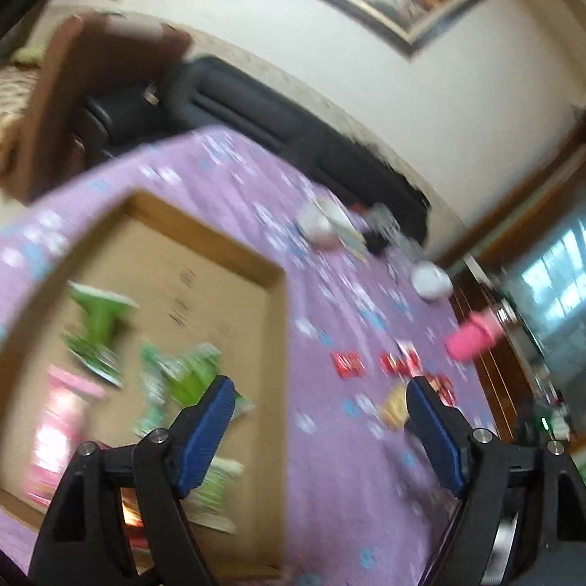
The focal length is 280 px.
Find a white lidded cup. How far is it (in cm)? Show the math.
Location: (429, 279)
Opposite edges: (420, 260), (439, 299)
Span in pixels = √((439 − 420)² + (299 − 260)²) = 43 px
Actual span ≈ 11.2 cm
Depth = focal length × actual span ÷ span in pixels = 280 × 11.2 ÷ 43 = 72.9 cm
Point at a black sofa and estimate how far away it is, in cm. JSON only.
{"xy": [251, 121], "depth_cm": 119.4}
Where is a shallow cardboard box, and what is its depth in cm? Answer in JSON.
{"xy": [279, 288], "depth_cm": 30.7}
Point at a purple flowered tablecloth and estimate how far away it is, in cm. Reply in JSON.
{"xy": [336, 451], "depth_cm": 24.6}
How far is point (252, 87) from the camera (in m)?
1.119
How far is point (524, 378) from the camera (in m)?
0.900
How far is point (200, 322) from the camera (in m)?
0.233
